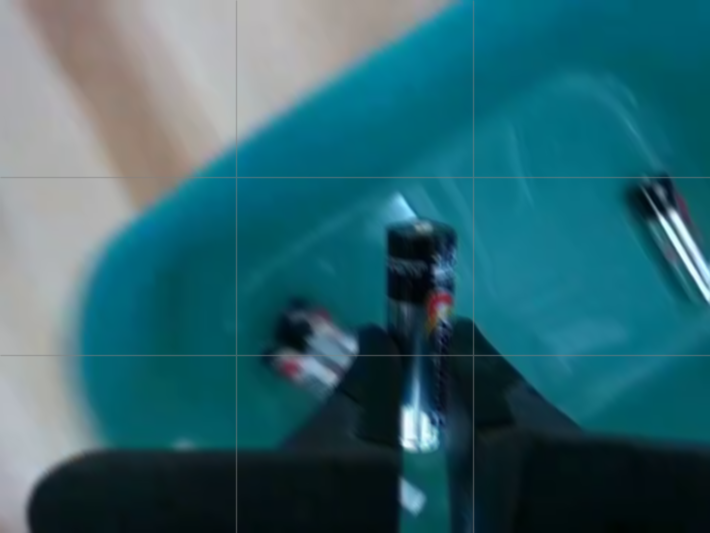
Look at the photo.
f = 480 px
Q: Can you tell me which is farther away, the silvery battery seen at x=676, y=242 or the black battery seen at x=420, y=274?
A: The silvery battery.
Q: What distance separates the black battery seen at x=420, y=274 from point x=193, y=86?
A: Approximately 0.142 m.
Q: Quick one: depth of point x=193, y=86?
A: Approximately 0.186 m.
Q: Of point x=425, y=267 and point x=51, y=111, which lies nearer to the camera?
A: Point x=425, y=267.
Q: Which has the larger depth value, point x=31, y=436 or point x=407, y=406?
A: Point x=31, y=436.
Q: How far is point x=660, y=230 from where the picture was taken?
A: Approximately 0.180 m.
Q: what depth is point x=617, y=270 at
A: Approximately 0.181 m.
